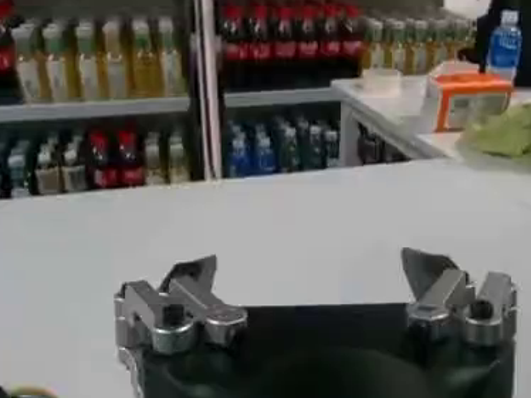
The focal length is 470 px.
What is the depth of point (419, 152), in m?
0.894
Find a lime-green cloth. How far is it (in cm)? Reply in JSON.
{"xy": [524, 134], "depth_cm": 74.4}
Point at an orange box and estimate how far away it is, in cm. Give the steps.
Location: (467, 97)
Opposite edges: (423, 102), (508, 102)
Span in pixels = 508 - 423 = 85 px
True span ~ 15.8 cm
Distance from the camera = focal length * true span / span in pixels = 470 * 15.8 / 85 = 87.4 cm
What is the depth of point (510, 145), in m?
0.750
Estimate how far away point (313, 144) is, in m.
1.493
